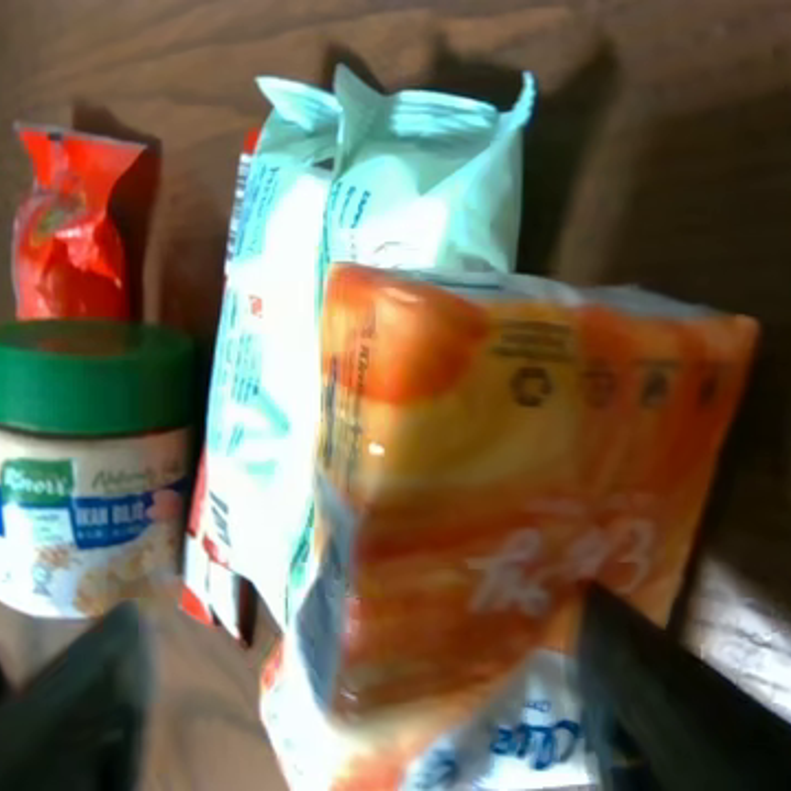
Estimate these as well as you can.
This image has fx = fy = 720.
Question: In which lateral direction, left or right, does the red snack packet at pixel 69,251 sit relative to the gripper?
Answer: Should be left.

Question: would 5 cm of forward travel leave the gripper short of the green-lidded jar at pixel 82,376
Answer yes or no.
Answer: yes

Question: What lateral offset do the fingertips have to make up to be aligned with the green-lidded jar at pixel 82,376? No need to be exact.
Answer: Something like 7 cm left.

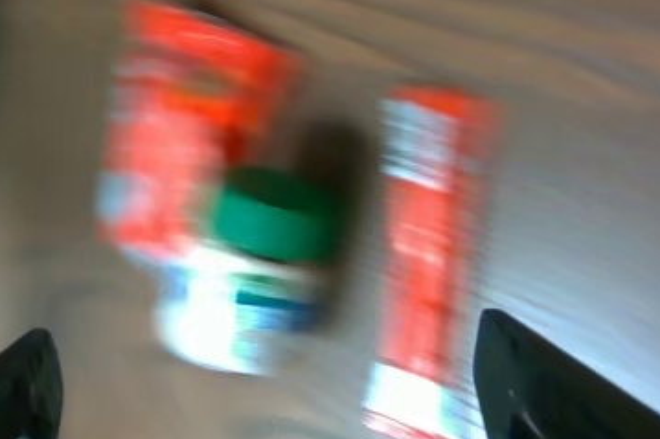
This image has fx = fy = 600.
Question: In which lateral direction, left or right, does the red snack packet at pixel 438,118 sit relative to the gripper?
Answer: Should be right.

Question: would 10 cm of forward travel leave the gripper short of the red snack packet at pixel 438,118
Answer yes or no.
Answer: yes

